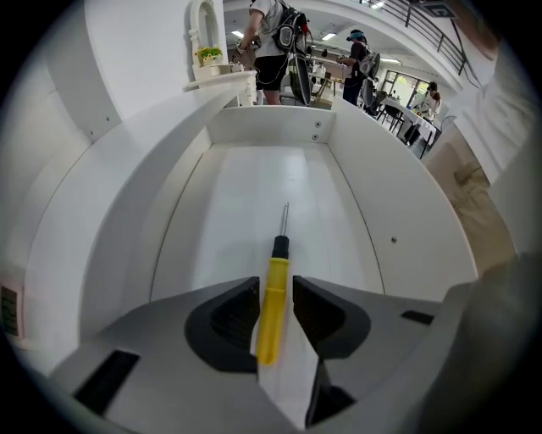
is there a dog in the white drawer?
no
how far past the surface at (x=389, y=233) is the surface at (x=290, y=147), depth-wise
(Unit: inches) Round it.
5 inches
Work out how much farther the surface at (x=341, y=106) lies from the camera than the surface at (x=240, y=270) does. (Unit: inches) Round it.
3 inches
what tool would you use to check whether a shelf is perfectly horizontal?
a spirit level
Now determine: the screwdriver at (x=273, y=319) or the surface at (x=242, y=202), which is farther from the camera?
the surface at (x=242, y=202)
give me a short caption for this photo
gripper holding a tool over an open white drawer
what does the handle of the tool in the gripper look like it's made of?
plastic
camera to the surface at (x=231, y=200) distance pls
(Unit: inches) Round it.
7 inches
